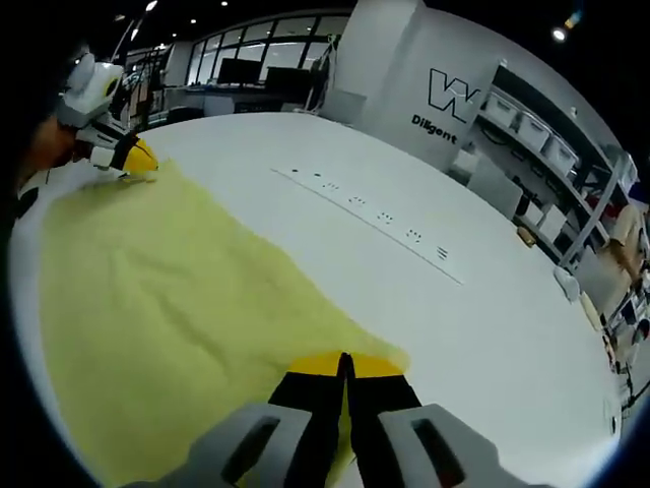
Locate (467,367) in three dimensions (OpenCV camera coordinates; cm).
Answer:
(10.6, 9.1, 13.3)

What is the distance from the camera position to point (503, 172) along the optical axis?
1644mm

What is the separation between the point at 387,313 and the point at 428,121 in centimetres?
242.4

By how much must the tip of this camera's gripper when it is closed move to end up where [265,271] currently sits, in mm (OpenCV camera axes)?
(-60, -44, 14)

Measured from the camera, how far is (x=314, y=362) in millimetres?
95

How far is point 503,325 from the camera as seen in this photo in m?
0.18

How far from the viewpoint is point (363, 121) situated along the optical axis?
190.3 centimetres

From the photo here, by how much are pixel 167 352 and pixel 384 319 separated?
14.4cm

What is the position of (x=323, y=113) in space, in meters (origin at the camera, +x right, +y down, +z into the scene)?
(-0.141, -1.481, 1.886)

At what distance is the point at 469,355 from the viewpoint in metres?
0.14

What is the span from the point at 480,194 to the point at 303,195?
1534mm

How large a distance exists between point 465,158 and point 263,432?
1844 mm

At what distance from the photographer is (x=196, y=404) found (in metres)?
0.07

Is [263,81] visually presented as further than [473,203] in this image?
Yes

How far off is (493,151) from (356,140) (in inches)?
78.94

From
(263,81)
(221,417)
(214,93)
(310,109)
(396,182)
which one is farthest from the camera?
(263,81)

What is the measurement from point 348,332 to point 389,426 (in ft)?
0.26

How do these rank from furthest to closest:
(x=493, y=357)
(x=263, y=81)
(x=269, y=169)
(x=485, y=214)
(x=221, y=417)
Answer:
(x=263, y=81) → (x=485, y=214) → (x=269, y=169) → (x=493, y=357) → (x=221, y=417)

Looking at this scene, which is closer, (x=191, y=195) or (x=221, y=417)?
(x=221, y=417)

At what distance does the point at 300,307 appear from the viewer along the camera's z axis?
13.2 centimetres

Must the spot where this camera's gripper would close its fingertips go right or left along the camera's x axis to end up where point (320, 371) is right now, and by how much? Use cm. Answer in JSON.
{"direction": "left", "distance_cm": 1.9}

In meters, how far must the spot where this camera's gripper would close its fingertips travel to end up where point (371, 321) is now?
0.02

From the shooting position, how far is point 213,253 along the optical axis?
139 mm

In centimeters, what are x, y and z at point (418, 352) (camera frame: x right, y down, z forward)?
(5.9, 7.0, 13.5)

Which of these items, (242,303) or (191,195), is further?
(191,195)

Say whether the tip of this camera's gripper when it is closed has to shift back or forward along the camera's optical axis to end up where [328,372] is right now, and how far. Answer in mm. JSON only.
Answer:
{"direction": "back", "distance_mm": 41}

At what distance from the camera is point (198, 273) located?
12.2 centimetres
